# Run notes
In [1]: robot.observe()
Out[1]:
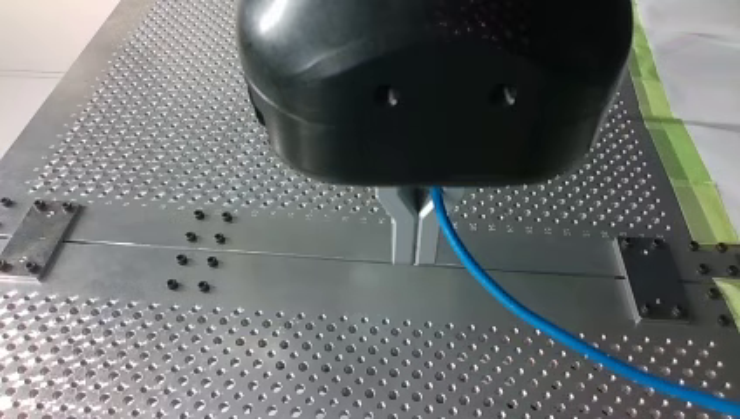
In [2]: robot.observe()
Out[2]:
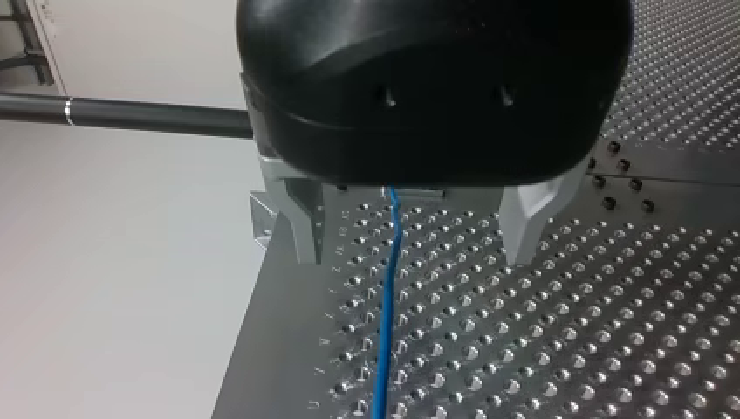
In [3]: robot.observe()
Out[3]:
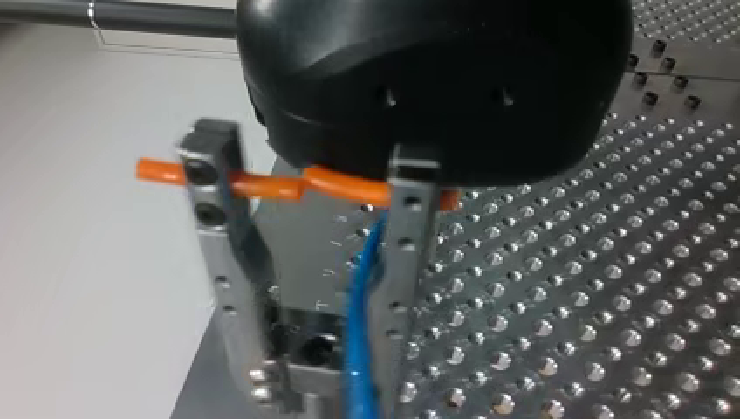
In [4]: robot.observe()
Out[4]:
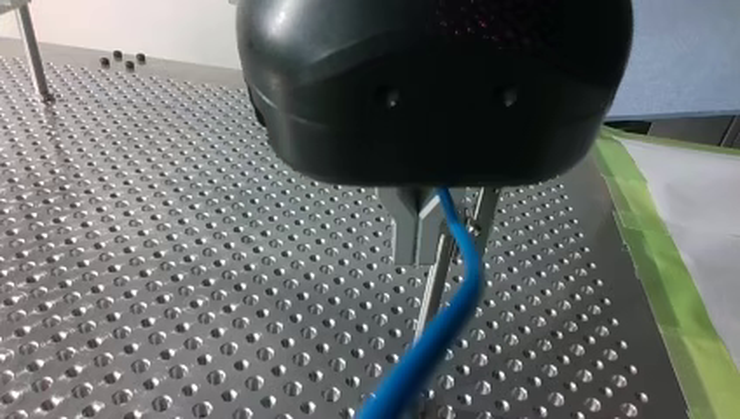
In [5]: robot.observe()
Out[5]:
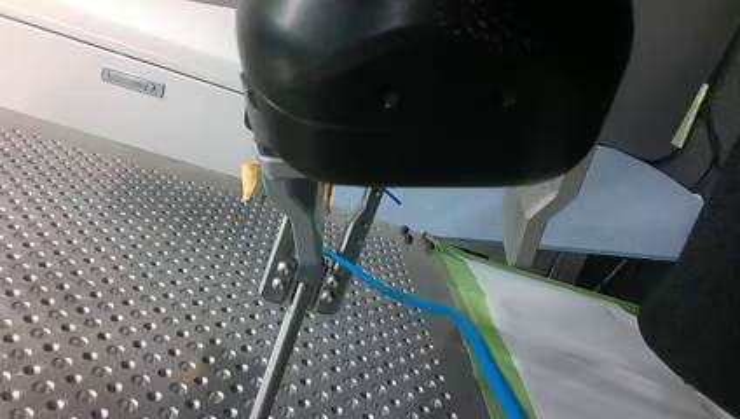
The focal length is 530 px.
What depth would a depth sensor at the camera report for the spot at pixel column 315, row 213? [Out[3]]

298 mm or so.

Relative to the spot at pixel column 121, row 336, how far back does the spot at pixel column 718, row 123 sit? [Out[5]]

Approximately 683 mm.

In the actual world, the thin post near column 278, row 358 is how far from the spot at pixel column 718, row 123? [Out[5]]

That's roughly 1065 mm.

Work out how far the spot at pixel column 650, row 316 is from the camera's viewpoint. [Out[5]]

Estimated at 699 mm.

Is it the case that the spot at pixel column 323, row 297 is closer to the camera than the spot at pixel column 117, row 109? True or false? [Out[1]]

True.

